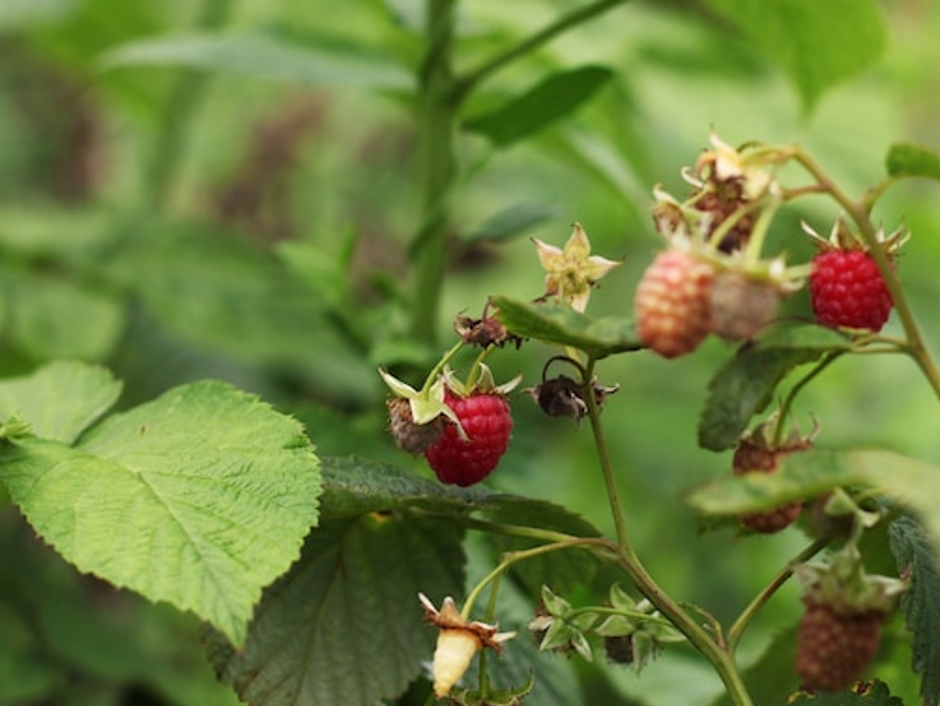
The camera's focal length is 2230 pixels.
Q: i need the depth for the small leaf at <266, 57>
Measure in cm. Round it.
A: 60 centimetres.
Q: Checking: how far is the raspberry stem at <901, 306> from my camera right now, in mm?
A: Roughly 354 millimetres.
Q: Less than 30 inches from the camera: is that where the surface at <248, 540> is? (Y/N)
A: Y.
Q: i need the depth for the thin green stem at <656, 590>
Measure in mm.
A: Looks like 373 millimetres.
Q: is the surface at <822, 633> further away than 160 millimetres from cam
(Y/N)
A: Y.
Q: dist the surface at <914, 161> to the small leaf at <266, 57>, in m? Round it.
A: About 0.28 metres, straight-line.
